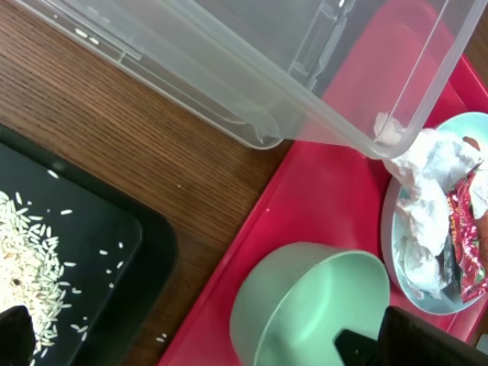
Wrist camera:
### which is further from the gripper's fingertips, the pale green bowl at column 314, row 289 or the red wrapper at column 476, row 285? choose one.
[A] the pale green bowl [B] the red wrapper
[B]

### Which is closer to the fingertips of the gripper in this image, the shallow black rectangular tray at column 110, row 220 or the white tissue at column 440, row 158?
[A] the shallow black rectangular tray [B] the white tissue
[A]

